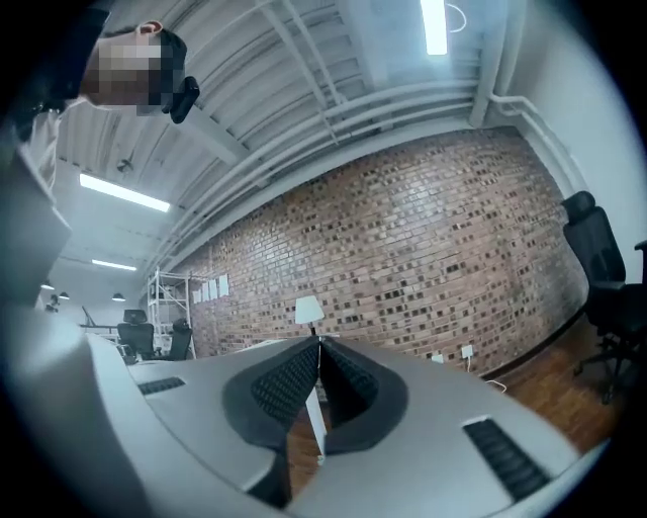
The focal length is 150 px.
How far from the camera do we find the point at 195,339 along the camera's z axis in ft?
6.580

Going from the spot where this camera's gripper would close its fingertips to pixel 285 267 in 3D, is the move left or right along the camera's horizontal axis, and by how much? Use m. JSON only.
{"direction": "left", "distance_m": 0.371}

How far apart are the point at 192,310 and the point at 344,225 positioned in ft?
9.481

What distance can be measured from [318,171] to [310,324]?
1.503 metres

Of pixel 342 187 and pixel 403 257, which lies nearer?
pixel 403 257

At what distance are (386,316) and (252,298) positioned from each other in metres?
1.388

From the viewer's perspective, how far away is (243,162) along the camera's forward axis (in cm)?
131.3

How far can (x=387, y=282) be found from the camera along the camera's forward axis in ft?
3.693

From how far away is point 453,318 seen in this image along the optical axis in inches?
34.92

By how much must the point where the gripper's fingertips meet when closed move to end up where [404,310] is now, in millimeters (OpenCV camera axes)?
(620, 342, 934)

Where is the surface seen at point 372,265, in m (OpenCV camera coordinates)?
(0.393, 0.063, 1.191)

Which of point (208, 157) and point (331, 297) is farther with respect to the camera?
point (208, 157)

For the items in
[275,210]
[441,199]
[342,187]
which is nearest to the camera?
[441,199]

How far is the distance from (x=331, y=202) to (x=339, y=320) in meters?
1.071

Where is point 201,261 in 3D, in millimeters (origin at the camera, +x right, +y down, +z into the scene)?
(-2064, 65, 2191)

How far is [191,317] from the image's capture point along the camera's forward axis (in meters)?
2.128

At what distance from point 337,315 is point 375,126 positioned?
177.4 centimetres

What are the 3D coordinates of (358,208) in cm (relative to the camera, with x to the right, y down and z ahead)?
(31.2, -43.6, 131.3)

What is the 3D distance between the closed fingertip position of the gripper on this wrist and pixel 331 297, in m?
1.206

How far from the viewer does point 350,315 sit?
46.77 inches

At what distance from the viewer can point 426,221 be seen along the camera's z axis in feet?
3.542

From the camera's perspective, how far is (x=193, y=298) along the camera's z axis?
2154 mm

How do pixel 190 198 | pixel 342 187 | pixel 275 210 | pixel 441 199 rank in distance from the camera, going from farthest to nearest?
pixel 190 198 → pixel 275 210 → pixel 342 187 → pixel 441 199

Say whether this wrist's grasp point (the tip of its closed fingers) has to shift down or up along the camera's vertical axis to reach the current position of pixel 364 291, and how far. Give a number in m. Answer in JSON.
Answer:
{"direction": "down", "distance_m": 0.220}

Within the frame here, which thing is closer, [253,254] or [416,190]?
[416,190]

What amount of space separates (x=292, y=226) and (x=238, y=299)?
3.670 ft

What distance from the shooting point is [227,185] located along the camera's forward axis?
1760mm
